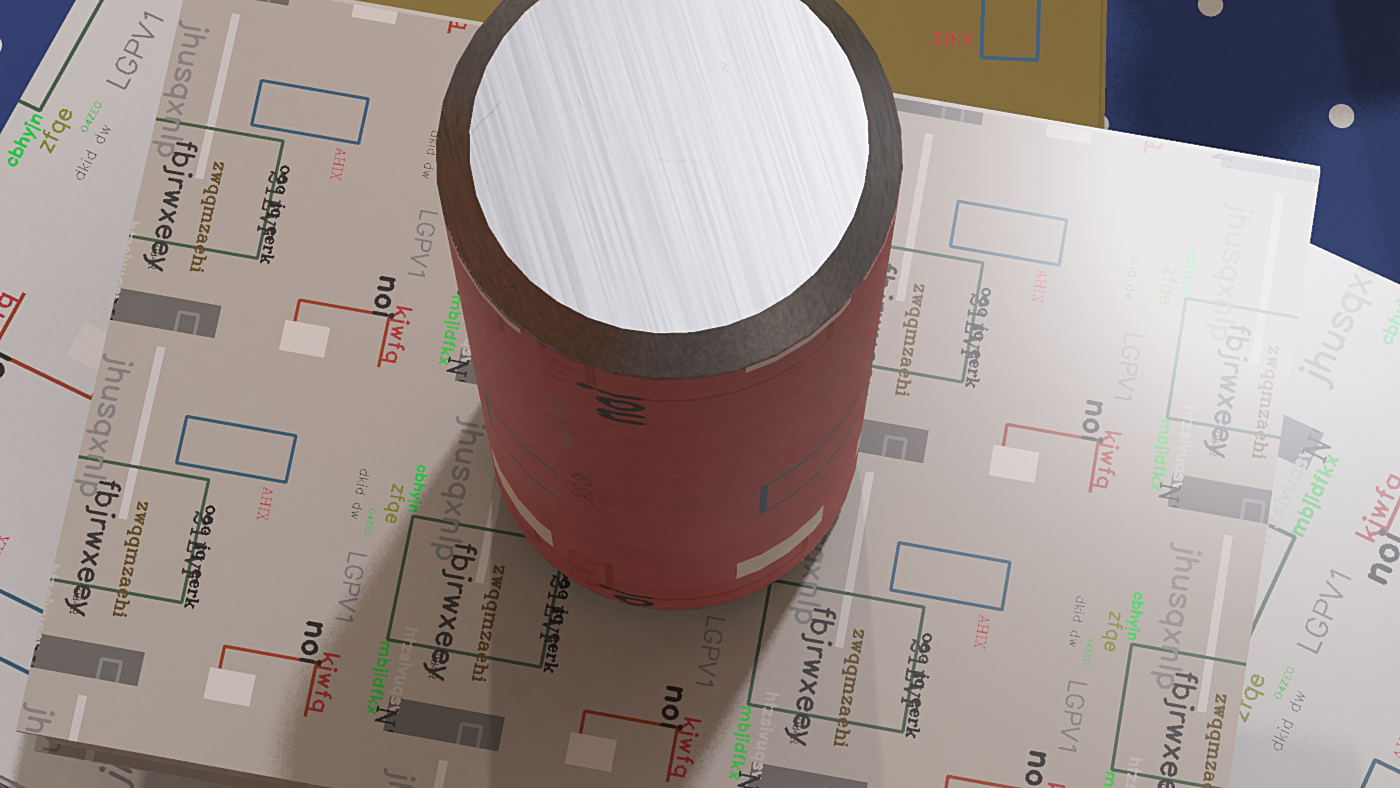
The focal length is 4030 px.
[request] Distance of the can at pixel [671, 278] from the lens? Answer in a sentence.
[reply] The camera is separated from the can at pixel [671, 278] by 17.7 inches.
[request] Distance of the spot at [793, 117] from the lens? Answer in a sentence.
[reply] The camera is separated from the spot at [793, 117] by 17.9 inches.
[request] Distance of the spot at [863, 148] from the lens? Answer in a sentence.
[reply] The camera is separated from the spot at [863, 148] by 17.9 inches.
[request] Distance of the spot at [882, 368] from the lens? Answer in a sentence.
[reply] The camera is separated from the spot at [882, 368] by 23.1 inches.
[request] Distance of the spot at [403, 697] from the lens? Answer in a sentence.
[reply] The camera is separated from the spot at [403, 697] by 22.6 inches.
[request] Distance of the spot at [543, 752] from the lens? Answer in a sentence.
[reply] The camera is separated from the spot at [543, 752] by 22.5 inches.
